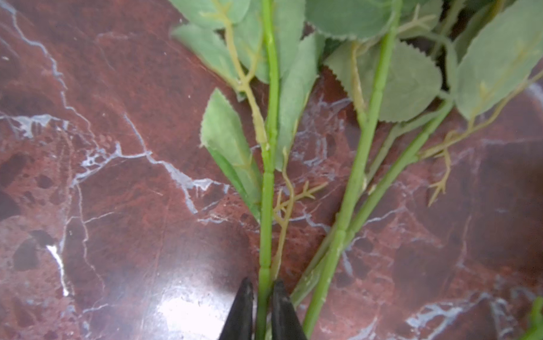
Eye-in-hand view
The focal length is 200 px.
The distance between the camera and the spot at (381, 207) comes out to 0.109 meters.
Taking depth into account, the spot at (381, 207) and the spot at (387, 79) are 0.059 meters apart.
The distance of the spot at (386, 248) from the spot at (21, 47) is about 0.215 meters.
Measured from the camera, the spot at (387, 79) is 0.091 meters away.
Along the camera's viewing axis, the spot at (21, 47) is 0.096 meters out.
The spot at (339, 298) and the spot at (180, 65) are 0.142 meters apart.
